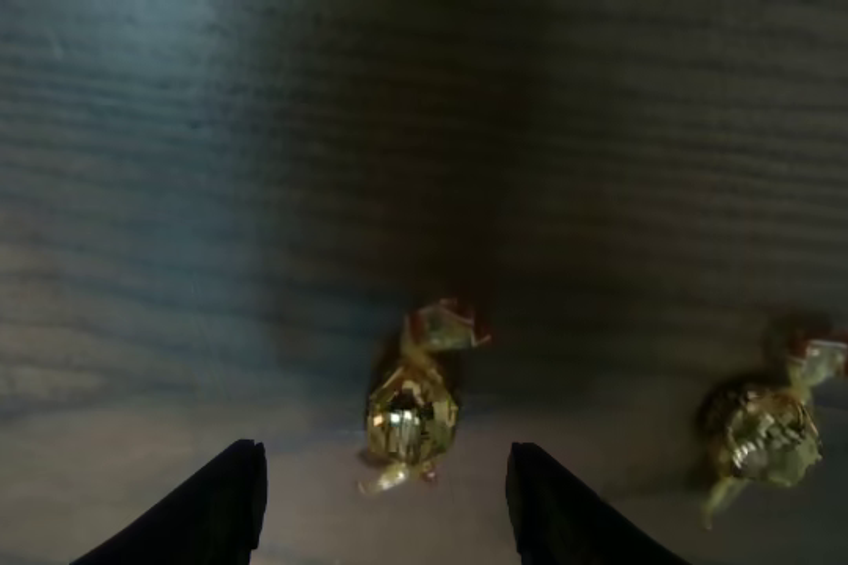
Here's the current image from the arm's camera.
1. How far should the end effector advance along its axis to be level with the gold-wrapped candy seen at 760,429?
0.4 inches
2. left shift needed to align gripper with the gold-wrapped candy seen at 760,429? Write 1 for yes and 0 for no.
0
